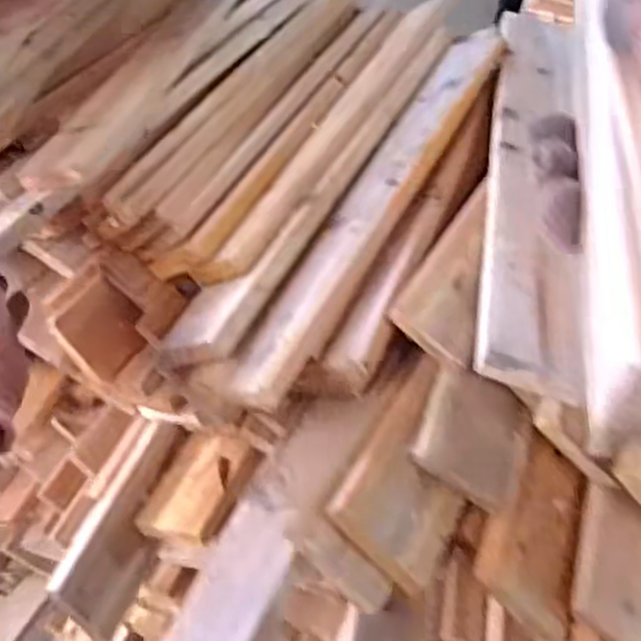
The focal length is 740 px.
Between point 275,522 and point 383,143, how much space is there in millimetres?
347

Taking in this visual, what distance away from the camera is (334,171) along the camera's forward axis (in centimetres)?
64.9

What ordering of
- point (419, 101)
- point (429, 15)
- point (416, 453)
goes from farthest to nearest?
point (429, 15) → point (419, 101) → point (416, 453)

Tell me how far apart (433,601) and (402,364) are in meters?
0.20

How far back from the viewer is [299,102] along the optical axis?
0.74 meters

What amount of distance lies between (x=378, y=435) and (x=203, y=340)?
0.460 feet

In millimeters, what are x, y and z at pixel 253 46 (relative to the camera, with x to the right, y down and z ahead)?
(-70, -289, 739)

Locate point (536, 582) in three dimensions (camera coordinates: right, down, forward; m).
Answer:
(0.141, 0.169, 0.552)

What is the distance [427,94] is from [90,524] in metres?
0.51

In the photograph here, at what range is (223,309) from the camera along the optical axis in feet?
1.79

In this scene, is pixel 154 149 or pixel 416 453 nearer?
pixel 416 453

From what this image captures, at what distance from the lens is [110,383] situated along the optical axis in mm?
664

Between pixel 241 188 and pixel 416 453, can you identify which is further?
pixel 241 188

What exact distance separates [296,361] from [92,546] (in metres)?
0.26

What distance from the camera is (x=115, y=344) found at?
66.8cm

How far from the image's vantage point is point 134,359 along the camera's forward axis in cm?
66.5

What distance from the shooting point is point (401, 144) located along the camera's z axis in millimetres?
681

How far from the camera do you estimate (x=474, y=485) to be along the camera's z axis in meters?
0.55

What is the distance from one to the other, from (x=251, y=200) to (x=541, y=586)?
1.164 feet

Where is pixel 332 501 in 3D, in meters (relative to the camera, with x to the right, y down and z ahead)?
(0.005, 0.114, 0.514)

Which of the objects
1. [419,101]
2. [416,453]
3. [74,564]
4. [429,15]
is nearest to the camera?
[416,453]

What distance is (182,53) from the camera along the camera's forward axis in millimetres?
688

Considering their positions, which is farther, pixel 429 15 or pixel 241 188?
pixel 429 15
